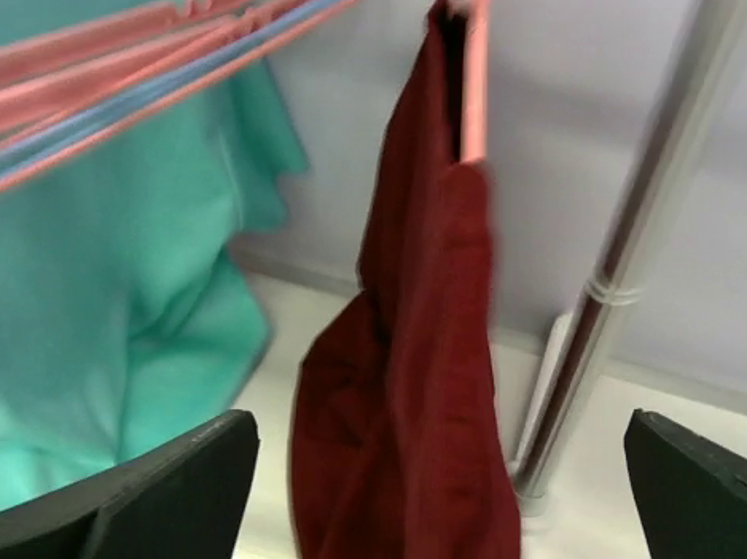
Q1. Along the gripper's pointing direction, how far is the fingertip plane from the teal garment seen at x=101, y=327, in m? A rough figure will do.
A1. 0.22m

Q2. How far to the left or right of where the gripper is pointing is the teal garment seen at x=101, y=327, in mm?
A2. 249mm left

